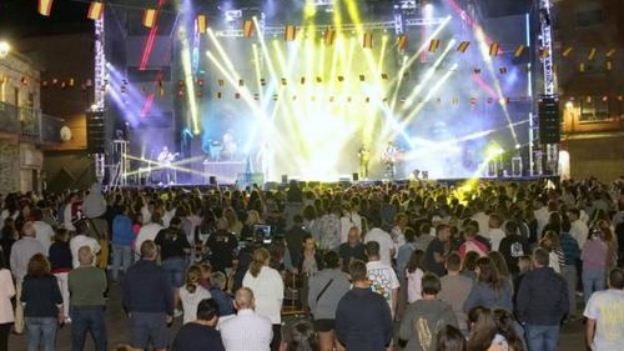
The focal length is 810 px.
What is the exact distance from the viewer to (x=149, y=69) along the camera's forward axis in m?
30.9

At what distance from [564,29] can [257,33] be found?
64.0 feet

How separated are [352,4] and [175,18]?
22.4 ft

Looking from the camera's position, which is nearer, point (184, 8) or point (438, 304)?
point (438, 304)

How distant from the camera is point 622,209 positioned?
15.3 metres

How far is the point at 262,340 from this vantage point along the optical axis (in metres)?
6.61

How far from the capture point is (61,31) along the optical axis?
43.1 m

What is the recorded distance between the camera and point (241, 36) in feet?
104

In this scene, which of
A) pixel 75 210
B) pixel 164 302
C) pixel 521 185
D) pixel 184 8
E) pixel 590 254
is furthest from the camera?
pixel 184 8

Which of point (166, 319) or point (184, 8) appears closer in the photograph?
point (166, 319)

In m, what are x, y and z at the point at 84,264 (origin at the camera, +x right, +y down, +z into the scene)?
(-2.63, 1.02, 9.23)

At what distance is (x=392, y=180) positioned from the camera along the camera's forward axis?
1163 inches

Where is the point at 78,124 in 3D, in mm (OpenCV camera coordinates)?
(-12167, -2662, 41463)

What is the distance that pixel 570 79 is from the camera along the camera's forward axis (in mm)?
43246

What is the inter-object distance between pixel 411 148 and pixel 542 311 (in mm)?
23305

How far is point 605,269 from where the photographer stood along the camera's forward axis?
37.7ft

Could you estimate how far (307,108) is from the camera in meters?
32.7

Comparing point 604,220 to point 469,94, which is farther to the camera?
point 469,94

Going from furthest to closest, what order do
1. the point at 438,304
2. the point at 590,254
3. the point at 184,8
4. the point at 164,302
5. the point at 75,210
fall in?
the point at 184,8 > the point at 75,210 > the point at 590,254 > the point at 164,302 > the point at 438,304

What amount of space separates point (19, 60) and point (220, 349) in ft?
91.0

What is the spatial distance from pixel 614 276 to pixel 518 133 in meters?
23.1

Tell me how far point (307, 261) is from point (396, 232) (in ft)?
7.84

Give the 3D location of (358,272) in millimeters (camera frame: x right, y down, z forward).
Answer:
(423, 885, 7365)
